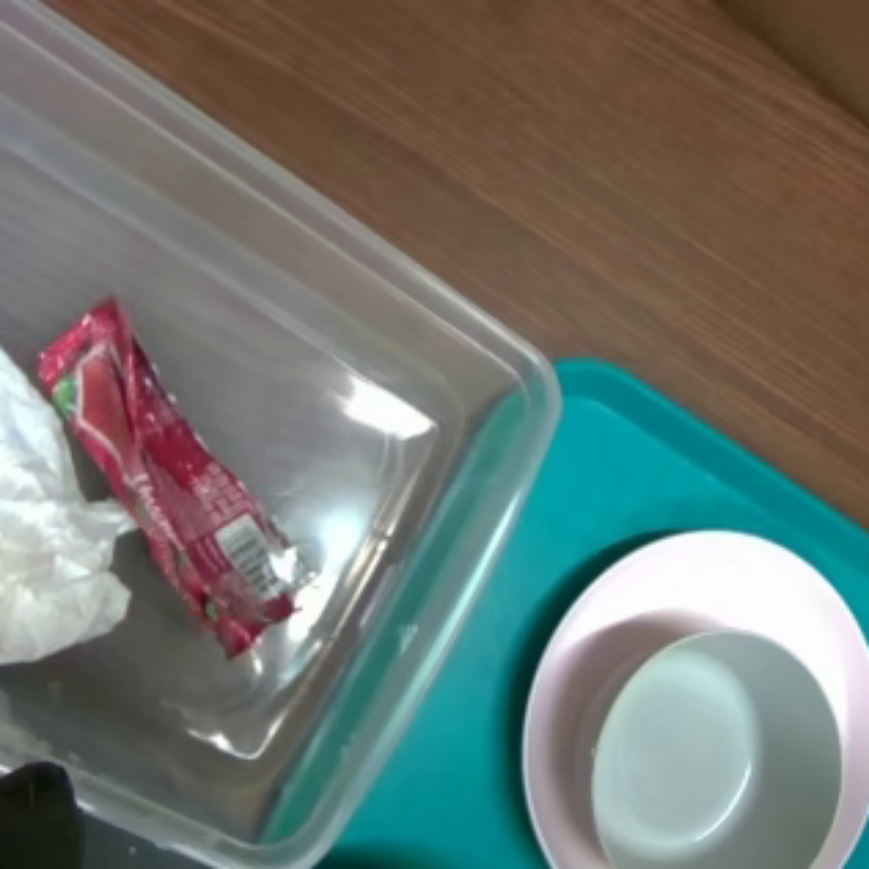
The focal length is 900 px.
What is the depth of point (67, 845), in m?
0.093
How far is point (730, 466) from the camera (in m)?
0.425
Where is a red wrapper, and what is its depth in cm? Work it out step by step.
Position in the image: (224, 554)
Edge pixels: (66, 337), (273, 621)
Apparent size = sqrt((273 - 66)^2 + (621 - 337)^2) = 351 px
Physical size: about 12.7 cm
Distance from the camera = focal length * physical size / apparent size = 900 * 12.7 / 351 = 32.6 cm
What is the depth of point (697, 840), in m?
0.414
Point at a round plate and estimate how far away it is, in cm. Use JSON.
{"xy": [708, 581], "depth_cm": 41.6}
